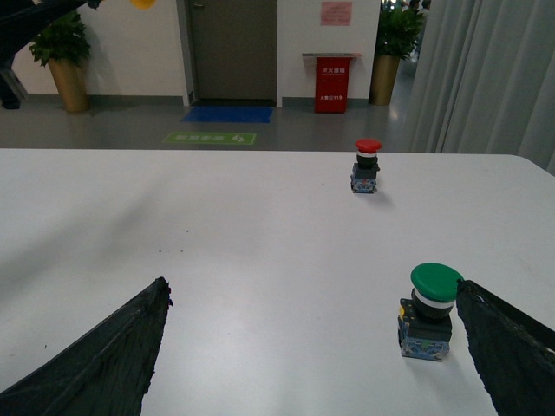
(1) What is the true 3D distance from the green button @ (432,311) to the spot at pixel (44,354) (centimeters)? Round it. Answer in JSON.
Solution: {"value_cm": 31}
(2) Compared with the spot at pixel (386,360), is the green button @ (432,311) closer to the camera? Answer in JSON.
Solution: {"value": true}
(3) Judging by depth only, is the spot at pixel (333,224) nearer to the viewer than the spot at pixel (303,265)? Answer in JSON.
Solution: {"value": false}
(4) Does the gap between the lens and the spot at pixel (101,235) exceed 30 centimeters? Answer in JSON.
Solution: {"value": true}
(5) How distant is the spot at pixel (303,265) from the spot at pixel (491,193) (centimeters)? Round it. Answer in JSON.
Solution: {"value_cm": 34}
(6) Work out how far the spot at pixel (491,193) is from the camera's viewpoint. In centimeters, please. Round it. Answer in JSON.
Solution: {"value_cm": 52}
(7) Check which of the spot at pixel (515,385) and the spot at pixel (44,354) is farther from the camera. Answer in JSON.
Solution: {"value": "spot at pixel (44,354)"}
